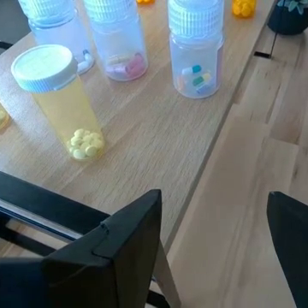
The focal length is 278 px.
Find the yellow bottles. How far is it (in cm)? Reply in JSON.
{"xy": [59, 97], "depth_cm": 12.6}
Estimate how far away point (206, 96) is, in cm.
19.3
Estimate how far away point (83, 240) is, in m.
0.07
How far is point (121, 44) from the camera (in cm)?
18.2
